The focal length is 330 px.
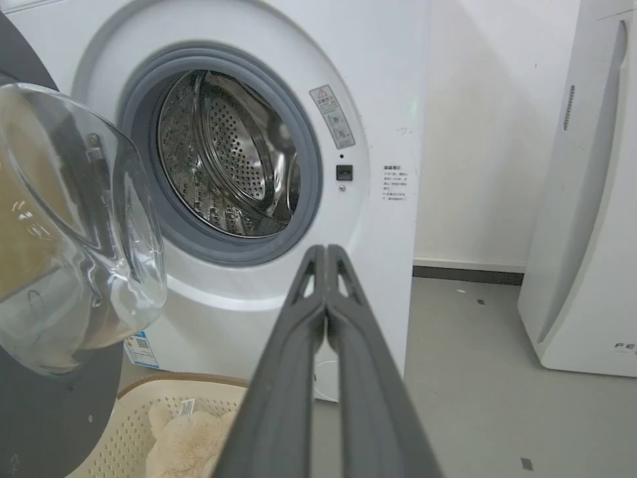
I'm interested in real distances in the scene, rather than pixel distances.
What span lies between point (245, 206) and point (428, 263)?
1.884 ft

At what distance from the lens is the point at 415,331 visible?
84.2cm

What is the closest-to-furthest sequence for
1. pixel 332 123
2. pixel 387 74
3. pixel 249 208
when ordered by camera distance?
pixel 387 74, pixel 332 123, pixel 249 208

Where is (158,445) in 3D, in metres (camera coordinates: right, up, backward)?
(-0.241, -0.312, -0.488)

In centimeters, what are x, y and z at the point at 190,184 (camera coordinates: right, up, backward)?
(-31.8, 13.6, -80.9)

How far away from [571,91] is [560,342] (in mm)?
483

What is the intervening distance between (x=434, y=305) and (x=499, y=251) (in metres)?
0.243

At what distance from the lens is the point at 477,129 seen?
31.71 inches

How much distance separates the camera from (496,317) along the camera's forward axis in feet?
2.846

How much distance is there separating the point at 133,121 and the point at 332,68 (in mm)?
318

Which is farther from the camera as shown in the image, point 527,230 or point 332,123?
point 527,230

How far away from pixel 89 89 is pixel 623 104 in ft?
2.570

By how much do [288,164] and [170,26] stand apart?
0.446 metres

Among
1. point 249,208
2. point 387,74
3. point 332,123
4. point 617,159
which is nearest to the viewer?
point 387,74

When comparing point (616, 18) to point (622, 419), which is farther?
point (622, 419)

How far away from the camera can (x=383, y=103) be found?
0.375 m

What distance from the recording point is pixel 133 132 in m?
0.500

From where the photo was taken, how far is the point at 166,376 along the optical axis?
567 millimetres

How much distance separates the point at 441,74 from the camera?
77.2cm

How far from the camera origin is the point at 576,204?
55.9 cm

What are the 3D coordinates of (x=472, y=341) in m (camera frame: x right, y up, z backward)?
(0.377, -0.251, -0.796)

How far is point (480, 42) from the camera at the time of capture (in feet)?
2.372
